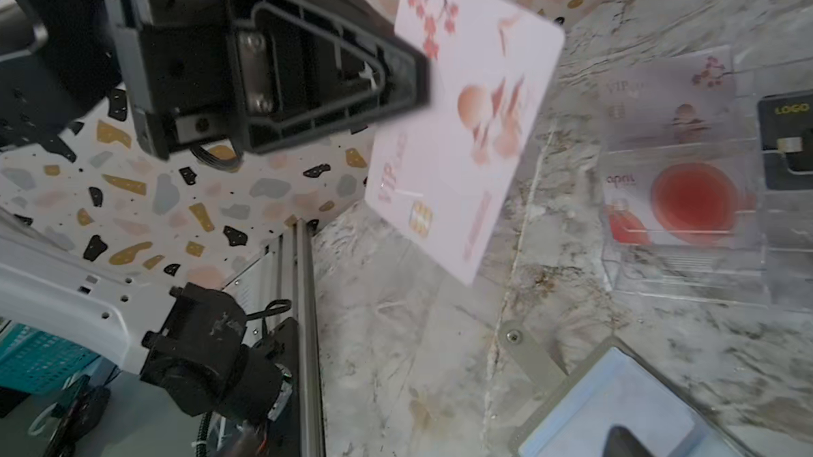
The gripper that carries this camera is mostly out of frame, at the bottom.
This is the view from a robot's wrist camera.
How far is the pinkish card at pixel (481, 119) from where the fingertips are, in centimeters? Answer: 8.3 centimeters
